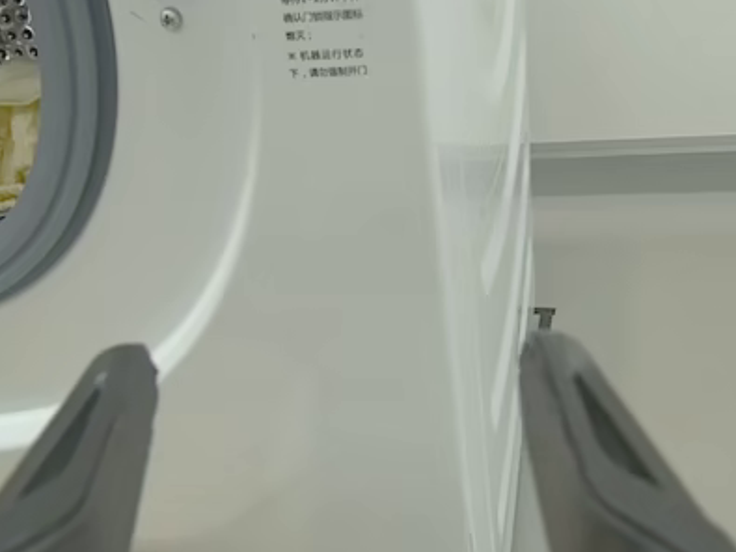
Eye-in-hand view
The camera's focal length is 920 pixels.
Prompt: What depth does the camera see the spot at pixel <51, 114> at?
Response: The spot at pixel <51, 114> sits 38.7 cm from the camera.

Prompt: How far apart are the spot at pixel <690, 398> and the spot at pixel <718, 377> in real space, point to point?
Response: The estimated distance from the spot at pixel <718, 377> to the spot at pixel <690, 398> is 3.6 cm.

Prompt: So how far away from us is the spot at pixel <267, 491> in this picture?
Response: The camera is separated from the spot at pixel <267, 491> by 46.7 cm.

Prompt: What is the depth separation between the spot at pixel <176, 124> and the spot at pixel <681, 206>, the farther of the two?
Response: The camera's distance to the spot at pixel <681, 206> is greater than its distance to the spot at pixel <176, 124> by 64.0 cm.

